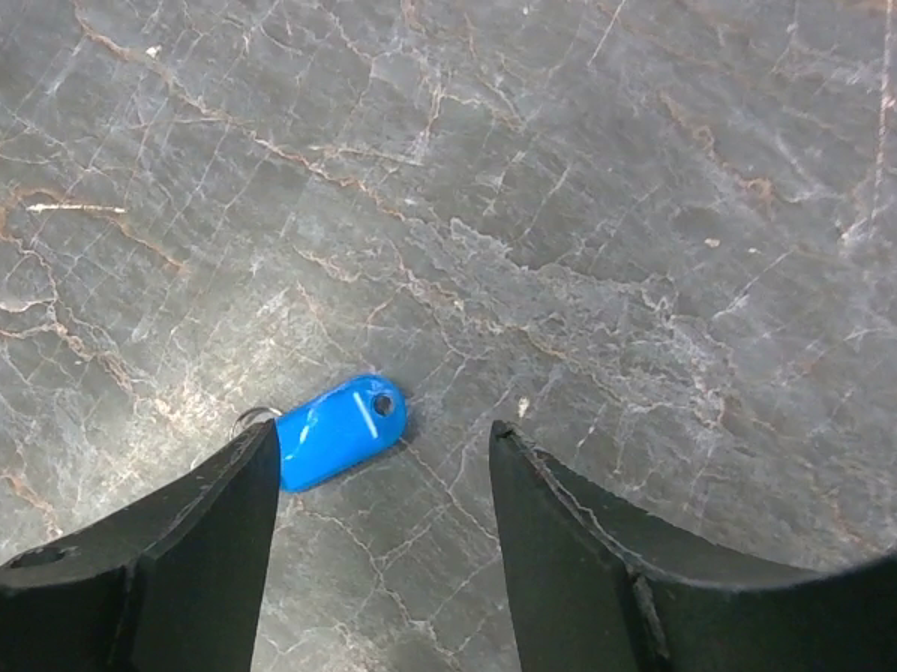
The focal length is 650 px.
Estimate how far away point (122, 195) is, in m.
0.210
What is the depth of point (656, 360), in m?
0.188
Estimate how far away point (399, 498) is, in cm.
18.9
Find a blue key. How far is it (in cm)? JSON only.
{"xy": [342, 428], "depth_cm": 18.1}
